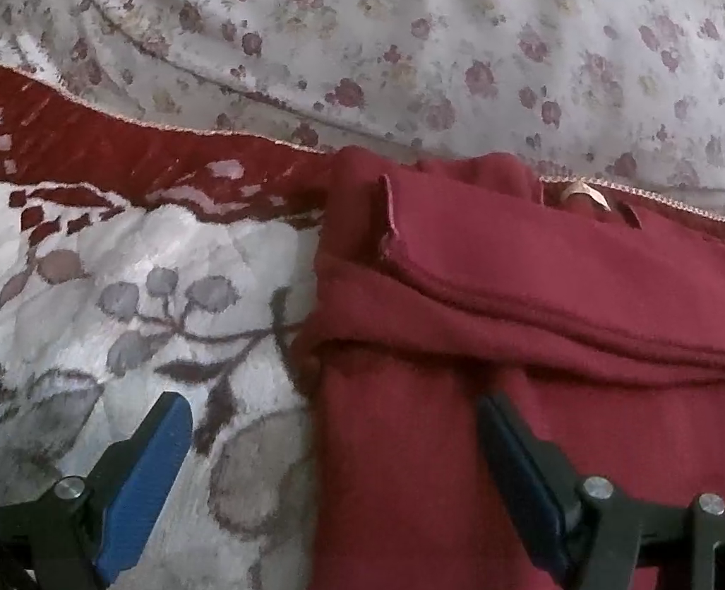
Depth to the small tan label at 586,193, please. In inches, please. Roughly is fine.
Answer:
Roughly 12 inches.
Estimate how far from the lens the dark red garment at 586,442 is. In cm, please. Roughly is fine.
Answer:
Roughly 16 centimeters.
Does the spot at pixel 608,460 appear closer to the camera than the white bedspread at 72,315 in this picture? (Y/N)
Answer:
Y.
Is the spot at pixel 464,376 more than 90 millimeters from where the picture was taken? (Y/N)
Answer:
Y.
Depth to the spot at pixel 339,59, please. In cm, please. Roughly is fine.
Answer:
Roughly 32 centimeters.
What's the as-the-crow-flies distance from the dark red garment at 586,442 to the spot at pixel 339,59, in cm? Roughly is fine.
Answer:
Roughly 32 centimeters.
